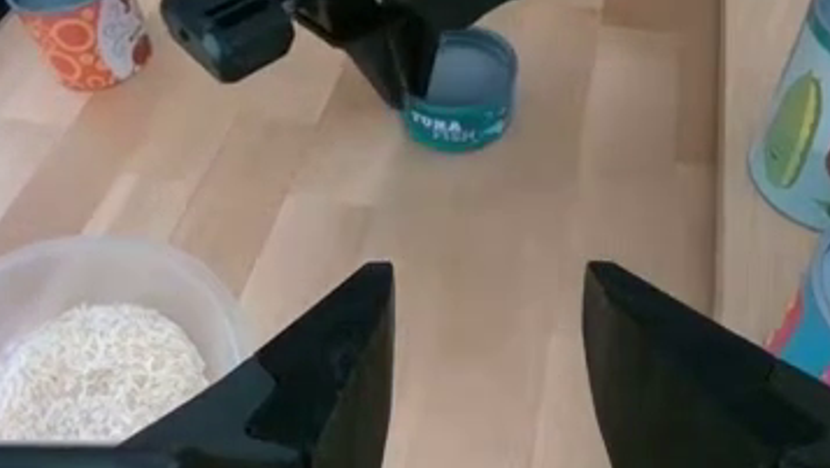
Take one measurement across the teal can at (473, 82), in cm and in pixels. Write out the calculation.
True size ~ 6.7 cm
Opposite edges: (433, 148), (502, 37)
Apparent size = sqrt((502 - 433)**2 + (148 - 37)**2) = 131 px
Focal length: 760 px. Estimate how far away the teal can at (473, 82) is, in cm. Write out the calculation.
Depth = focal length * true size / apparent size = 760 * 6.7 / 131 = 38.9 cm
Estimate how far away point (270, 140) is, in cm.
41.0
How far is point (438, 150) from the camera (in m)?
0.396
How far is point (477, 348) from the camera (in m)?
0.323
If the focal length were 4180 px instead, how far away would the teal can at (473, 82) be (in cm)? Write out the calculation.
Depth = focal length * true size / apparent size = 4180 * 6.7 / 131 = 213.8 cm
